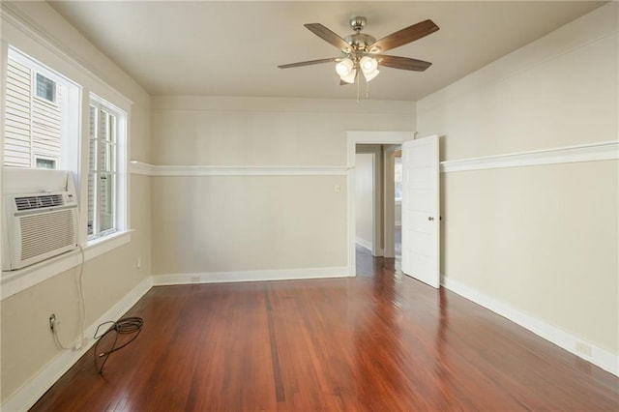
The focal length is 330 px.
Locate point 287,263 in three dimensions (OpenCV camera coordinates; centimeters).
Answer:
(-32, 85, 481)

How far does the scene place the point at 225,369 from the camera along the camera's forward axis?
7.88ft

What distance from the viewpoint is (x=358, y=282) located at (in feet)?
15.2

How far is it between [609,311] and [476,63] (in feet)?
8.46

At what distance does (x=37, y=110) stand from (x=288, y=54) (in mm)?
2080

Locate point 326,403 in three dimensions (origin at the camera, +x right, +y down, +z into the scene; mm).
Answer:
(104, 1219, 2010)

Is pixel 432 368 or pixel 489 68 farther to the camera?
pixel 489 68

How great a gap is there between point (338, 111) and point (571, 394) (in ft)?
13.1

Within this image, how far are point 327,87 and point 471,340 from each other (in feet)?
10.7

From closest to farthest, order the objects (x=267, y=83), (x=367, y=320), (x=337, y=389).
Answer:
(x=337, y=389) → (x=367, y=320) → (x=267, y=83)

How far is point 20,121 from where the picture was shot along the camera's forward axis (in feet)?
6.97

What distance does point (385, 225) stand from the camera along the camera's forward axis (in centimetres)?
642

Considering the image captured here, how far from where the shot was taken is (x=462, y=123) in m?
4.00

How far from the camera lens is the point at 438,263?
4.30 metres

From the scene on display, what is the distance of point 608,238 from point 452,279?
199cm

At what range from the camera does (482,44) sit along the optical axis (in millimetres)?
3035

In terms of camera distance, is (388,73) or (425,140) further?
(425,140)

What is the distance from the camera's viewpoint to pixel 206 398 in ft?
6.78

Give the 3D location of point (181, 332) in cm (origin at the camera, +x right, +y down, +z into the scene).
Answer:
(-119, 118, 304)

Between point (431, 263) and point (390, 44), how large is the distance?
3036 millimetres

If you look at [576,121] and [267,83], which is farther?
[267,83]

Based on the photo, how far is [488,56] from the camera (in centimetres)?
331

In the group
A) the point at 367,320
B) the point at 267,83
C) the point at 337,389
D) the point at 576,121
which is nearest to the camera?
the point at 337,389
